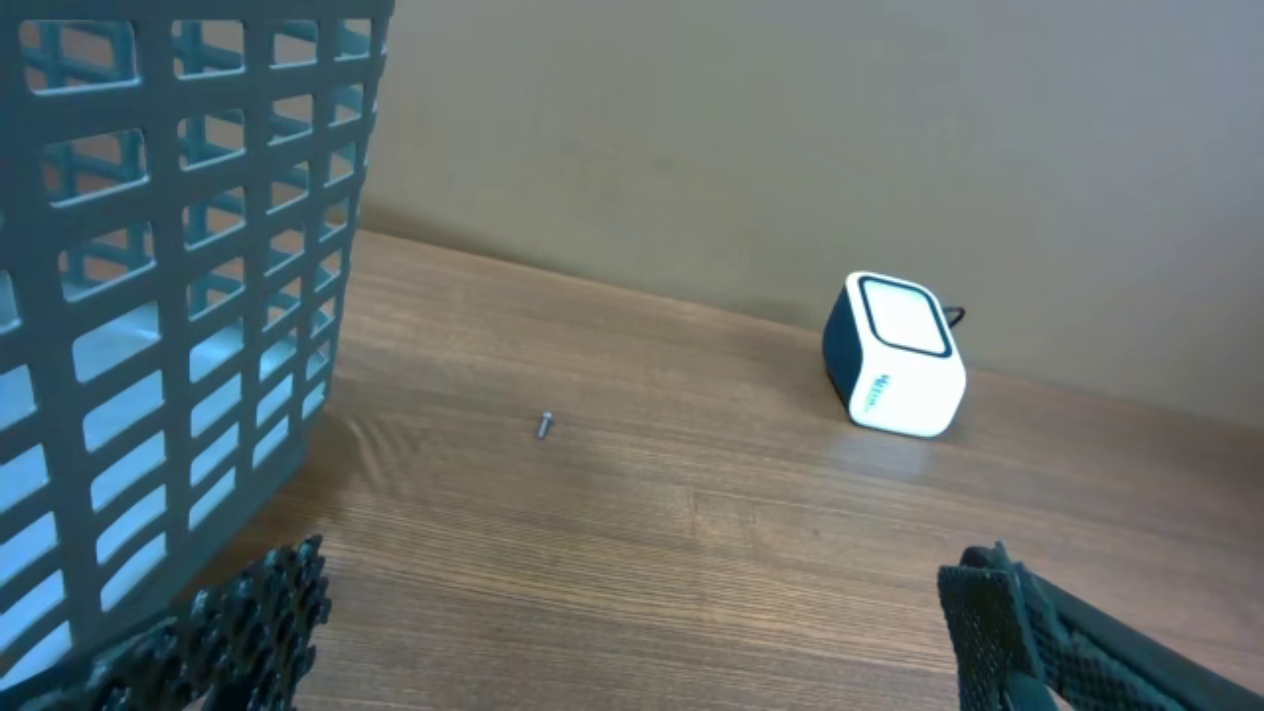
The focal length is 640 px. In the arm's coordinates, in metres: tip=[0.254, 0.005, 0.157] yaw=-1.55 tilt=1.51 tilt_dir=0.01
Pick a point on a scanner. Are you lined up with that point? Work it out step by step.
Scanner: at (893, 352)
Where the gripper would land, going straight down: below the picture
Error right in the picture ≈ 0.234 m
Error up in the picture ≈ 0.363 m
Picture right, in the arm's axes = (cos(yaw), sin(yaw)) = (cos(-1.55), sin(-1.55)) = (0.021, -1.000)
Picture up, in the arm's axes = (-sin(yaw), cos(yaw)) = (1.000, 0.021)
Move = error right × picture right + error up × picture up = 0.234 × (0.021, -1.000) + 0.363 × (1.000, 0.021) = (0.368, -0.226) m
New position = tip + move = (0.254, 0.005) + (0.368, -0.226) = (0.622, -0.221) m
Length of the move = √(0.368² + (-0.226)²) = 0.432 m
Lined up (within 0.02 m)? 0.432 ≥ 0.02, so no
